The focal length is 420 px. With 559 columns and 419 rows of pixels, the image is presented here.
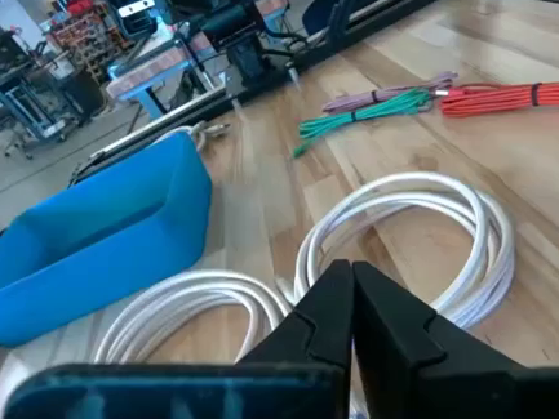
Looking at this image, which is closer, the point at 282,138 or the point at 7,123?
the point at 282,138

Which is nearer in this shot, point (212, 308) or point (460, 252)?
point (460, 252)

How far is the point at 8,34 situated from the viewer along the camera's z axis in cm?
462.3

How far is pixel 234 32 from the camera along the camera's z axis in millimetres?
653

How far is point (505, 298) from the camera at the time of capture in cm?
22.3

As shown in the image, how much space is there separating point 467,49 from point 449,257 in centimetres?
30.7

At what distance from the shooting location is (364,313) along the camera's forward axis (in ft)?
0.279

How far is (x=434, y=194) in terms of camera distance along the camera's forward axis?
287mm

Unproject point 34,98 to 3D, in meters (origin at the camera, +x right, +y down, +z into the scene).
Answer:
(-2.715, -1.236, 4.904)

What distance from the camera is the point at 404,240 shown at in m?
0.294

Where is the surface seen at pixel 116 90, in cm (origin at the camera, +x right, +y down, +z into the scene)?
(-62.9, -46.3, 169.3)

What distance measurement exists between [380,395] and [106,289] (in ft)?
1.269

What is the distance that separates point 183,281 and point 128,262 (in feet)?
0.215

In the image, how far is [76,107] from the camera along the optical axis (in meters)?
5.001

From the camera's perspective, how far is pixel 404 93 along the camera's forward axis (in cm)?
44.0

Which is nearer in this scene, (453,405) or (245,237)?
(453,405)

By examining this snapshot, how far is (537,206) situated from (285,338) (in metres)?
0.253

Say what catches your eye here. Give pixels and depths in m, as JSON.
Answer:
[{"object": "white coil", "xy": [406, 237], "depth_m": 0.296}]
